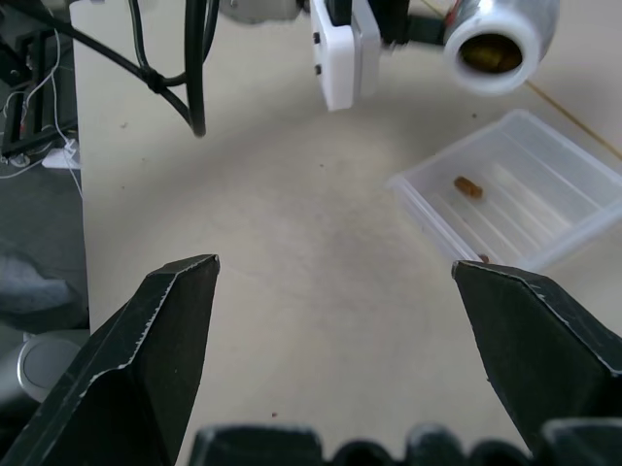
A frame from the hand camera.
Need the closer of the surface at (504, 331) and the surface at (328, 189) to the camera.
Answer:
The surface at (504, 331)
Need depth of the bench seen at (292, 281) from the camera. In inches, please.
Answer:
About 11 inches
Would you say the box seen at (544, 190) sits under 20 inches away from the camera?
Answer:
Yes
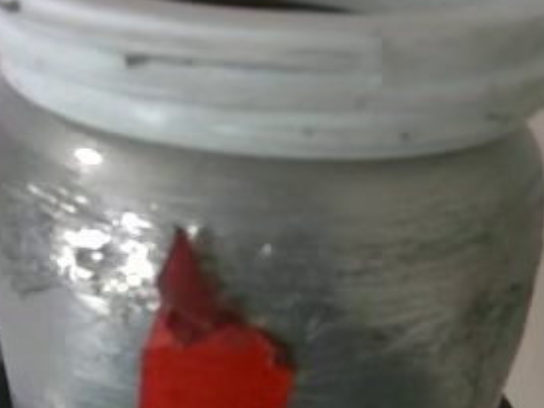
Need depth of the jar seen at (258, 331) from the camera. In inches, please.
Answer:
About 2 inches
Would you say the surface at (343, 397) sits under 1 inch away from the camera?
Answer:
No
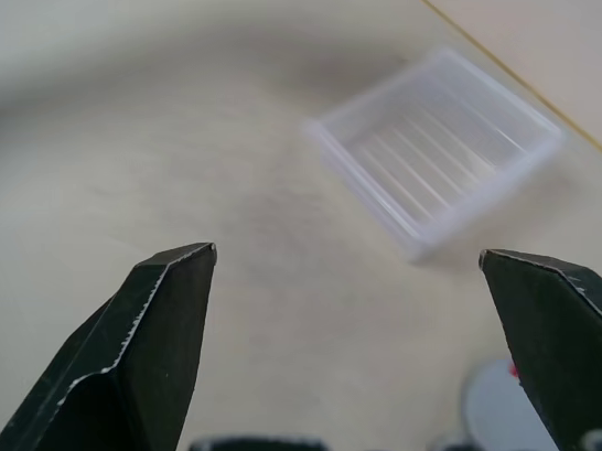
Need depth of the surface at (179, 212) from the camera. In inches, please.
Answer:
About 10 inches
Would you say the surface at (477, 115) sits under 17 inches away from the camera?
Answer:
Yes
